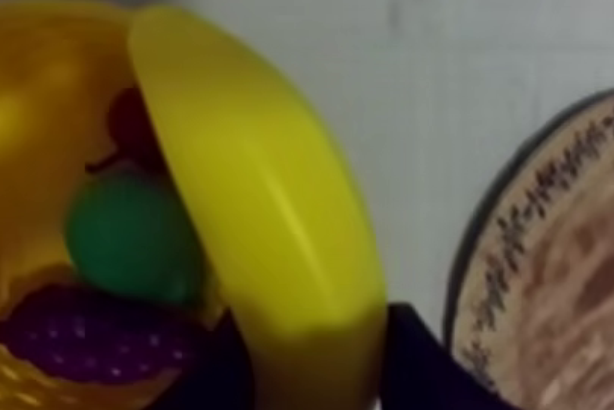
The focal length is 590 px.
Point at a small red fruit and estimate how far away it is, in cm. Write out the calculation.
Position in the image: (131, 125)
Endpoints: (127, 159), (131, 88)
Apparent size = √((131 - 127)² + (159 - 88)²) = 71 px
Actual size ≈ 4.0 cm
Distance from the camera = focal length × actual size / apparent size = 590 × 4.0 / 71 = 33.2 cm
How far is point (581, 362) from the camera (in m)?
0.356
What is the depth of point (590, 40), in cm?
36.3
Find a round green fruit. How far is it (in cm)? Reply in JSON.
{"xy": [131, 237], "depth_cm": 28.9}
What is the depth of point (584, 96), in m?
0.363
